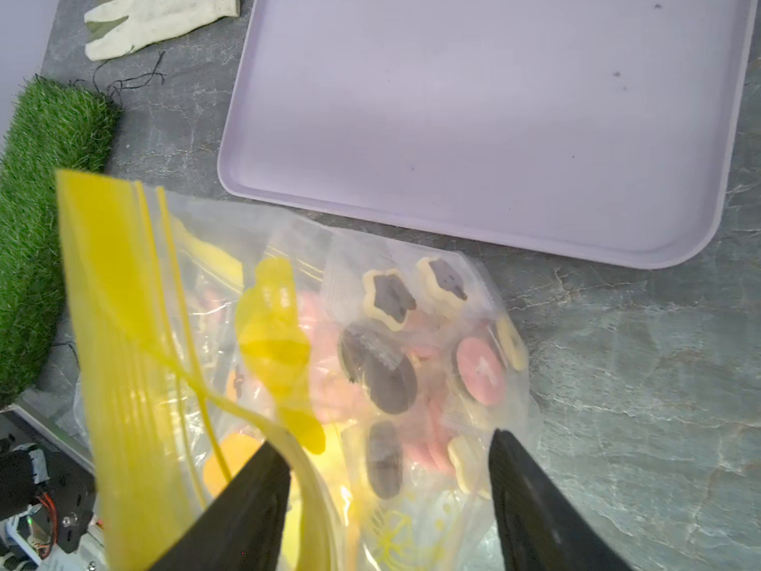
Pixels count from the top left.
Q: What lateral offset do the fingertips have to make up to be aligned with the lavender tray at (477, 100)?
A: To be in line with the lavender tray at (477, 100), the fingertips should slide 2.6 inches right.
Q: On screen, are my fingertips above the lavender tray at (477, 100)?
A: No.
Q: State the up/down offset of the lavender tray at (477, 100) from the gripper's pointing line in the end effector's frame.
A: From the hand camera's perspective, the lavender tray at (477, 100) is offset from the gripper centerline by 3.0 inches up.
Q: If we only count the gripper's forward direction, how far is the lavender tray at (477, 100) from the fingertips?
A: The lavender tray at (477, 100) lies ahead of the gripper tips, along the gripper axis, by 8.4 inches.
